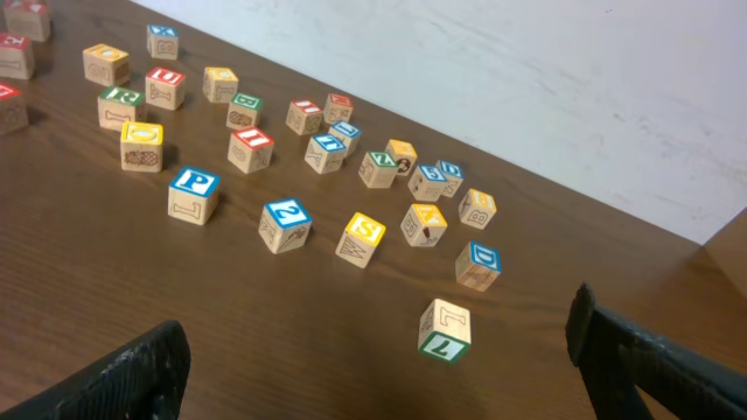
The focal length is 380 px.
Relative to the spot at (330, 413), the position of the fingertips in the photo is higher.
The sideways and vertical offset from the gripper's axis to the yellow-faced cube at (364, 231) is 6 mm to the left and 79 mm down.
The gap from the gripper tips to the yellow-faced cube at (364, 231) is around 225 mm.
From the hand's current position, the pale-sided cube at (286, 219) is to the left.
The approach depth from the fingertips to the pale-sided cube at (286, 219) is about 194 mm.
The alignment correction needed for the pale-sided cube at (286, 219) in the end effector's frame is 66 mm to the left and 60 mm down.
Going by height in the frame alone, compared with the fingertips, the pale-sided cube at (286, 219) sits higher.
